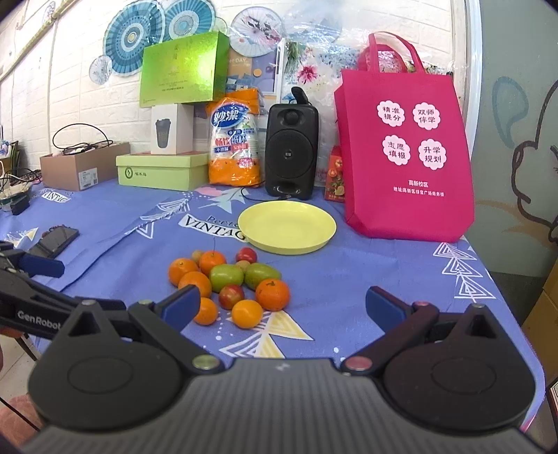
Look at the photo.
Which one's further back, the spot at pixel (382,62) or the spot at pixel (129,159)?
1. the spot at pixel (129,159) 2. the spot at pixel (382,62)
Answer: 1
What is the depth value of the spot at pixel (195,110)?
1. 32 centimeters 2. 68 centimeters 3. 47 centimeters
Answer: 2
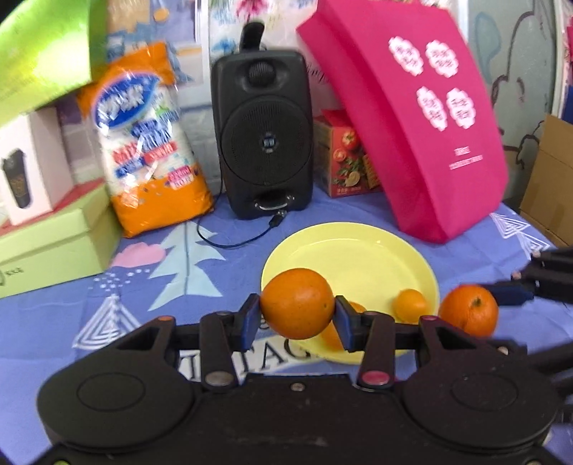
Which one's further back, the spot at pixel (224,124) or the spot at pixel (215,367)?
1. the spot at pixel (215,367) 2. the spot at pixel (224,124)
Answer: 2
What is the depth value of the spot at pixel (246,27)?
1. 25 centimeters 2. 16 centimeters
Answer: 1
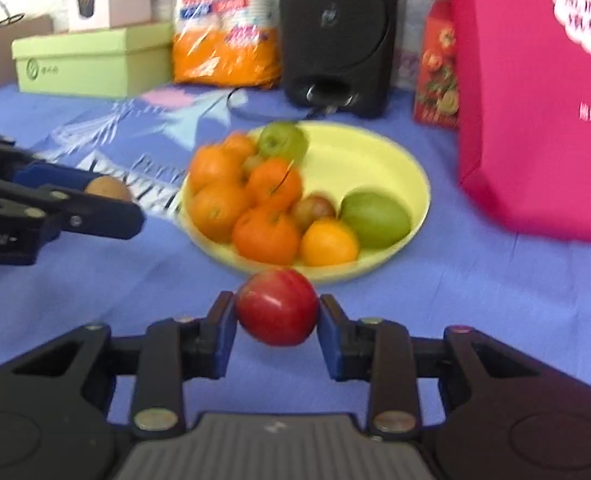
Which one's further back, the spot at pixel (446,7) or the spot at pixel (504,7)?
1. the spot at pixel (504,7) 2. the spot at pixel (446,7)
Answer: 2
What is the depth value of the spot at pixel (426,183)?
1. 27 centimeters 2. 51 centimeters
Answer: 1
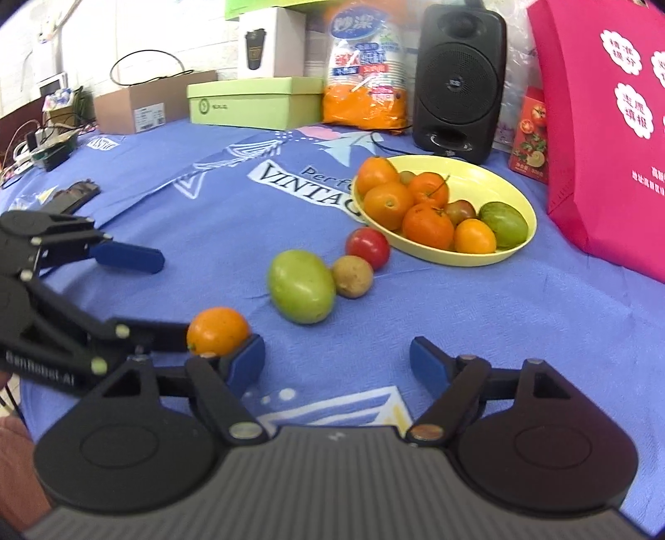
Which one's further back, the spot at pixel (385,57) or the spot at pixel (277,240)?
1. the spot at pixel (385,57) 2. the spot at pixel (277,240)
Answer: 1
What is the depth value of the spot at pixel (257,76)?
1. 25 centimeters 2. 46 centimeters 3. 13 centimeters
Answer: 2
